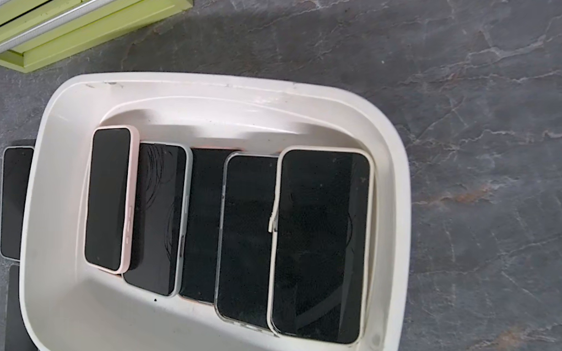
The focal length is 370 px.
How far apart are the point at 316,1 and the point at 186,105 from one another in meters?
0.153

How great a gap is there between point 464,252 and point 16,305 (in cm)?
52.8

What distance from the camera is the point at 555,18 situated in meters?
0.319

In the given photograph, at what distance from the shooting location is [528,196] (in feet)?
1.045

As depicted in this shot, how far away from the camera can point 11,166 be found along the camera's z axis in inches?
17.90

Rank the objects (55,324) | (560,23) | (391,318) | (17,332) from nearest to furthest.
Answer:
(391,318) < (560,23) < (55,324) < (17,332)

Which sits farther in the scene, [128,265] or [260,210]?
[128,265]

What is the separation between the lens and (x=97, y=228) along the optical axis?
385 mm

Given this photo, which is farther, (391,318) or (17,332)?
(17,332)

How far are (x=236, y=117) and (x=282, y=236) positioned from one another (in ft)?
0.392

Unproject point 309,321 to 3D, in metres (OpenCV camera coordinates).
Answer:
(0.019, 0.112, 0.319)

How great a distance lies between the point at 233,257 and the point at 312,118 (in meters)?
0.138

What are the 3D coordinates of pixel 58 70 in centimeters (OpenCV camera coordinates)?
(-30.0, -13.4, 44.6)

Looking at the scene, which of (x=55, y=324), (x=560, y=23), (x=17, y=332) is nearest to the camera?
(x=560, y=23)

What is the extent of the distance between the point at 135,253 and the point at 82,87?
0.172m

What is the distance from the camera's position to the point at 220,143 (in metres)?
0.376

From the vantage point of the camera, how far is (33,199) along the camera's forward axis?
1.158ft

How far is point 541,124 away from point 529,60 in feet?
0.146

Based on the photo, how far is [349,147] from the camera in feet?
1.103

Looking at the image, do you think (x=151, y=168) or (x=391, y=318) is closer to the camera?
(x=391, y=318)

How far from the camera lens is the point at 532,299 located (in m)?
0.316

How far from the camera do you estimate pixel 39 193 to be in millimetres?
359

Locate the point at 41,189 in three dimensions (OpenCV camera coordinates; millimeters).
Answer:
(-263, 15, 360)
